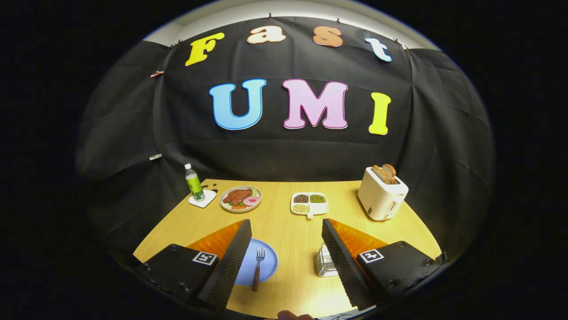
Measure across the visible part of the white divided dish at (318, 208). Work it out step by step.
Real span ≈ 16.2 cm
Opposite edges: (290, 205), (328, 205)
Span in the image = 328 - 290 = 38 px
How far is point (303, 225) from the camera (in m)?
0.494
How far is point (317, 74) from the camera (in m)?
0.604
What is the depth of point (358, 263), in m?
0.063
